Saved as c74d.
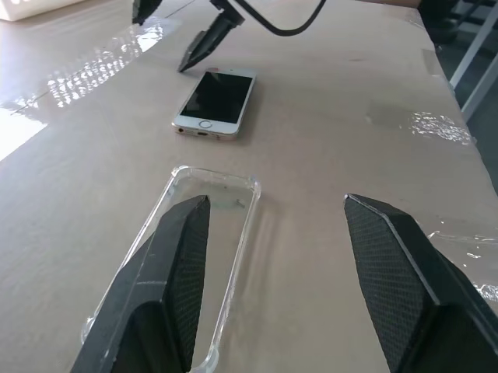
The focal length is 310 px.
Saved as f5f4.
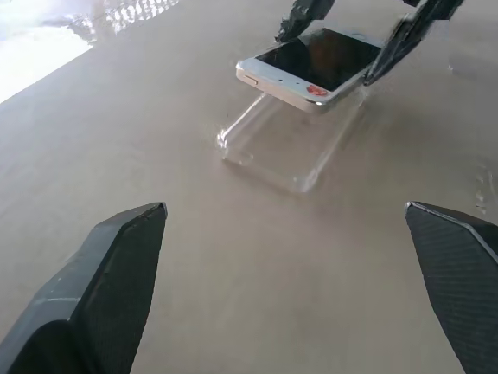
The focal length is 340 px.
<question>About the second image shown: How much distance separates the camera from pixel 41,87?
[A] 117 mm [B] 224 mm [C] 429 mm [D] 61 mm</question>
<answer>[B] 224 mm</answer>
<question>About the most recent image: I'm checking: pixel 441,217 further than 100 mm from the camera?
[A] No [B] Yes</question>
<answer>[A] No</answer>
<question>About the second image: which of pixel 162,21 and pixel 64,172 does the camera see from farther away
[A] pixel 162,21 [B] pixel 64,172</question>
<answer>[A] pixel 162,21</answer>
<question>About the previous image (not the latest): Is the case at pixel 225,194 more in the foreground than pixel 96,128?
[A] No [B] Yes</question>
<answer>[B] Yes</answer>
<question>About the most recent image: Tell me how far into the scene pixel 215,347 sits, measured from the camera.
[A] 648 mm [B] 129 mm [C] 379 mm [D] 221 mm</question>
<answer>[B] 129 mm</answer>
